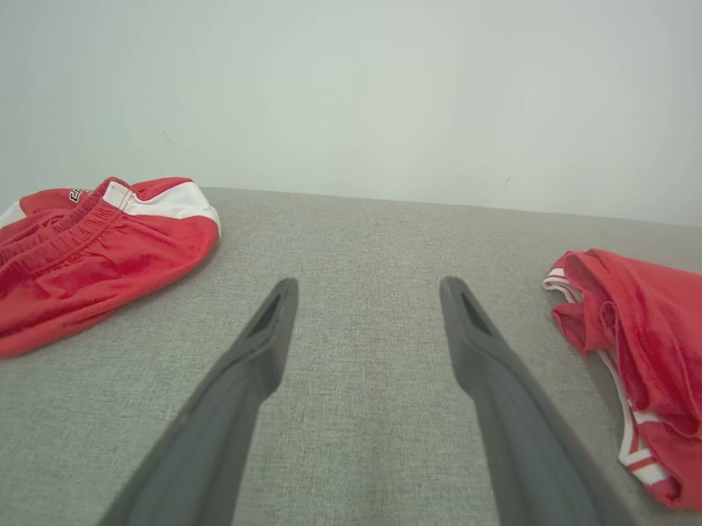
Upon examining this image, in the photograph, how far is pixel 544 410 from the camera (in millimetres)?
64

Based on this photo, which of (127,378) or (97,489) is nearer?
(97,489)

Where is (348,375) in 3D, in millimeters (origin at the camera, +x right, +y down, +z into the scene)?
(-1, 70, 217)

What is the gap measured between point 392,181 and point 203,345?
0.482 meters

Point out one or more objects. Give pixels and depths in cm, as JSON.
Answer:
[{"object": "garment", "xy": [701, 357], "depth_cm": 18.2}]

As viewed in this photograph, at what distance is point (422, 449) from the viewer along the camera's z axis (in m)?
0.183

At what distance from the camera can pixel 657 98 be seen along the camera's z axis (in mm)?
552

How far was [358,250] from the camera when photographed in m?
0.335

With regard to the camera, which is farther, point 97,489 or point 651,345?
point 651,345

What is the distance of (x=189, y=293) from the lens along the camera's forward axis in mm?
276

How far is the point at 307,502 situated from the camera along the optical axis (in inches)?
6.41

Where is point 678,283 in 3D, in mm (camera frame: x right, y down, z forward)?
(239, 14, 243)

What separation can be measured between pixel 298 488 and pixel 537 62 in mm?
644

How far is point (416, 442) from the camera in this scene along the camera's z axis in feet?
0.610

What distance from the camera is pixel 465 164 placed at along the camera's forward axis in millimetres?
619

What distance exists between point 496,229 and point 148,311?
34.9 cm

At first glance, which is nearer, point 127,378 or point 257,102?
point 127,378
